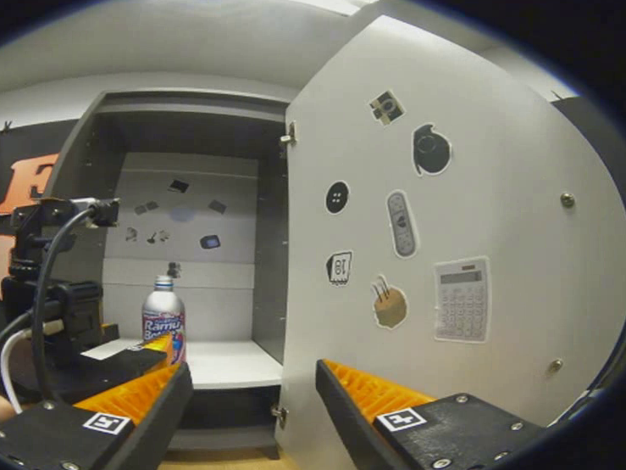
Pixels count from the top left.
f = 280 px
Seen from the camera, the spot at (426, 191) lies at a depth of 176 millimeters.
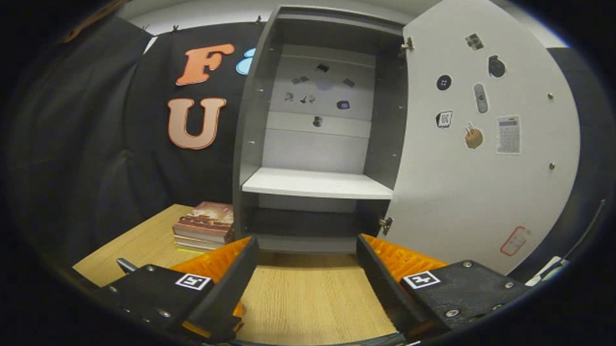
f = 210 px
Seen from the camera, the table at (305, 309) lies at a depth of 406 millimeters.
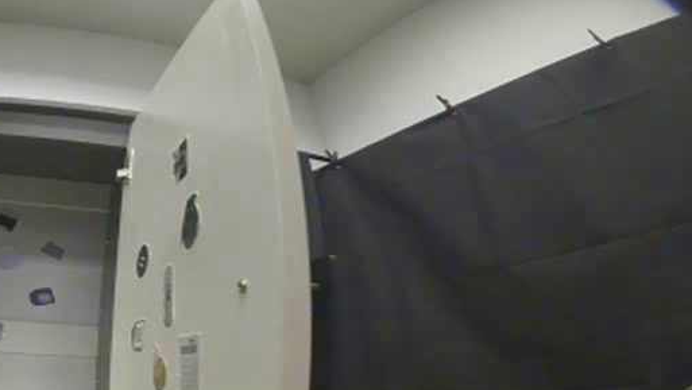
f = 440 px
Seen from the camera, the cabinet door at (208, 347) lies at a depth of 218 millimeters.
